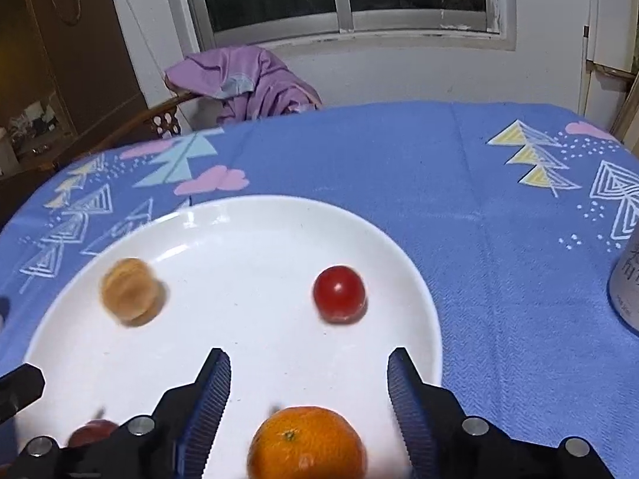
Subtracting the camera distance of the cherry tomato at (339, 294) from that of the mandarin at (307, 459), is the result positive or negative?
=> negative
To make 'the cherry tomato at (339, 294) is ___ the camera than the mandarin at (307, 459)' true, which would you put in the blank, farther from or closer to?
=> farther from
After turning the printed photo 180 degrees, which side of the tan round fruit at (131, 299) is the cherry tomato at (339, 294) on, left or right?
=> left
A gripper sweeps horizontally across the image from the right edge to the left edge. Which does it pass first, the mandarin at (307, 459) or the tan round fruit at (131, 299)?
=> the mandarin
